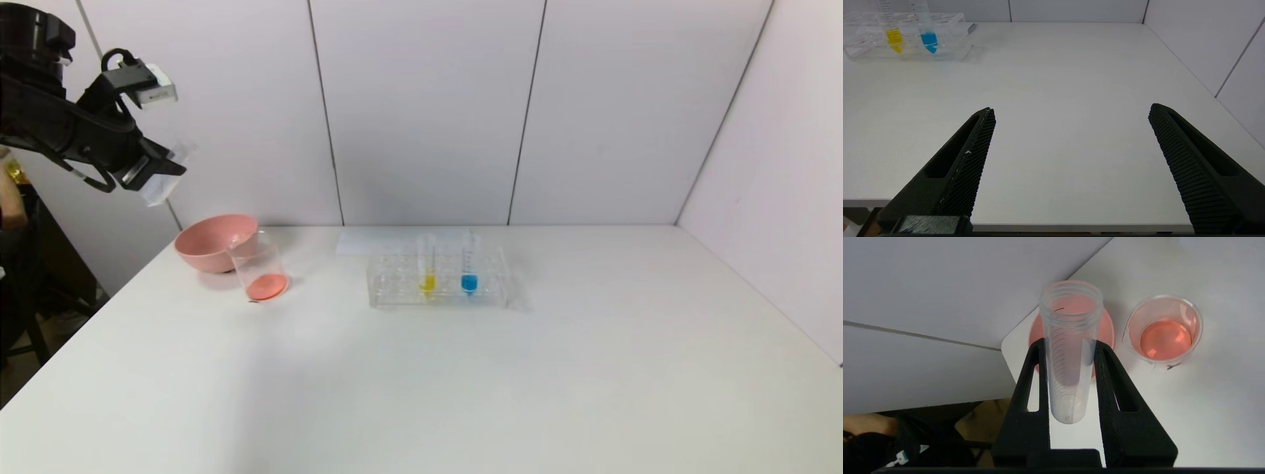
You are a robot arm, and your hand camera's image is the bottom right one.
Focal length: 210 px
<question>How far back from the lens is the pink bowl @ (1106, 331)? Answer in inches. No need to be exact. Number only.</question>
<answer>13</answer>
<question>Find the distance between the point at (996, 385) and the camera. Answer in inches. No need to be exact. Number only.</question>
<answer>33</answer>
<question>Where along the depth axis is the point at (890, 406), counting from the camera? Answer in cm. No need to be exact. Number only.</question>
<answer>58</answer>
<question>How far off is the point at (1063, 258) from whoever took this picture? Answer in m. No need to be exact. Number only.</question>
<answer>0.38</answer>
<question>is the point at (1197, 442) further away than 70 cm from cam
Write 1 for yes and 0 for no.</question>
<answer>0</answer>
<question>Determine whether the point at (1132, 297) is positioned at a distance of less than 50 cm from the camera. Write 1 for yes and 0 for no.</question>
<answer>1</answer>
